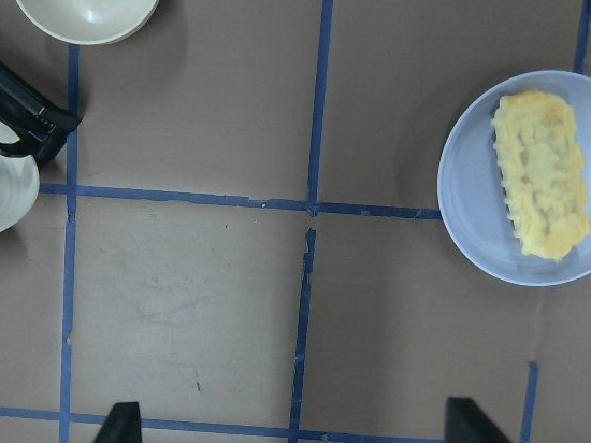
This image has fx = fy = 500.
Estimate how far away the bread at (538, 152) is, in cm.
45.6
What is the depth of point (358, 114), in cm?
48.2
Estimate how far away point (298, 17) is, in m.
0.472
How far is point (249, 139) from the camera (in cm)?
48.7
